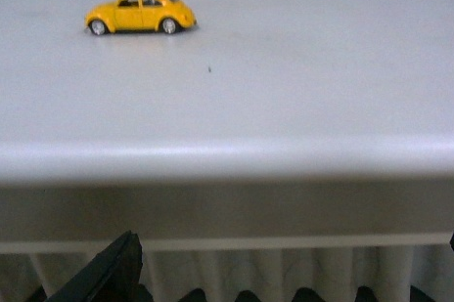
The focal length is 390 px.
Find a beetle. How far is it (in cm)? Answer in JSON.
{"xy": [141, 11], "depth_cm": 42.4}
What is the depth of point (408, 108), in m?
0.281
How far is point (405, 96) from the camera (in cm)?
29.8
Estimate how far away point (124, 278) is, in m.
0.088
